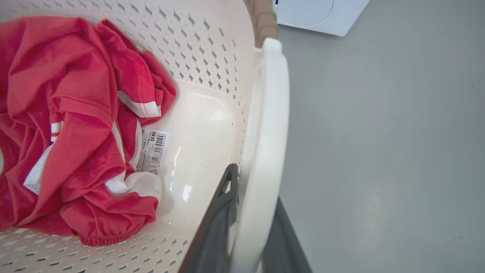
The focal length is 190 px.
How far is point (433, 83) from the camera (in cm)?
20.5
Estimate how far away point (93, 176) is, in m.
0.151
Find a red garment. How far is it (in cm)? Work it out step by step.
Pixel: (71, 61)
Endpoints: (87, 22), (87, 244)
Size in pixels = 244 - 22 = 222 px
Real size ≈ 18.4 cm
Distance = focal length × real size / size in pixels = 190 × 18.4 / 222 = 15.7 cm
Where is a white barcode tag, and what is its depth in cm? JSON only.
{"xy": [155, 137], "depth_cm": 20.7}
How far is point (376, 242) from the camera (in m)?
0.187
